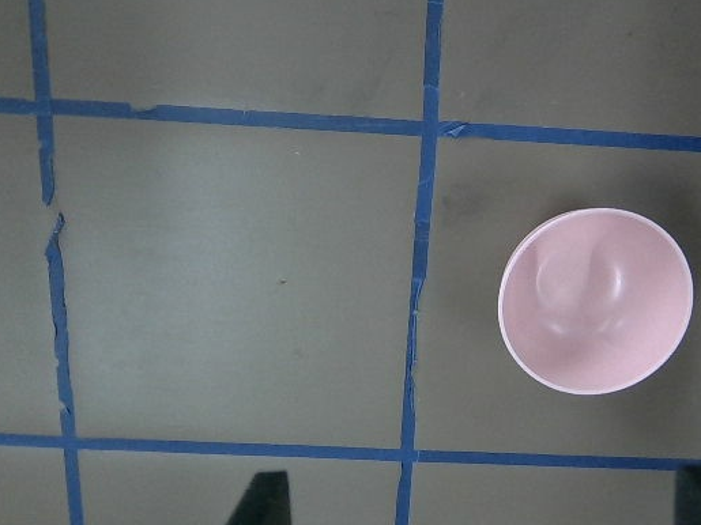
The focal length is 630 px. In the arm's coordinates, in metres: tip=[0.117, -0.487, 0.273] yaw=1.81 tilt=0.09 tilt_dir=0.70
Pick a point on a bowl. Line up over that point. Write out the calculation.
Bowl: at (596, 283)
Going straight down, the gripper lands at: (435, 265)
Offset right in the image ~ 0.109 m
Offset up in the image ~ -0.015 m
Image right, in the arm's axes = (cos(yaw), sin(yaw)) = (cos(1.81), sin(1.81)) = (-0.237, 0.972)
Image up, in the arm's axes = (-sin(yaw), cos(yaw)) = (-0.972, -0.237)
Move = offset right * image right + offset up * image up = 0.109 * (-0.237, 0.972) + (-0.015) * (-0.972, -0.237) = (-0.011, 0.110) m
New position = tip + move = (0.117, -0.487) + (-0.011, 0.110) = (0.106, -0.377) m
Distance to move = sqrt((-0.011)**2 + 0.110**2) = 0.111 m
Already lined up (within 0.02 m)? 0.111 >= 0.02, so no
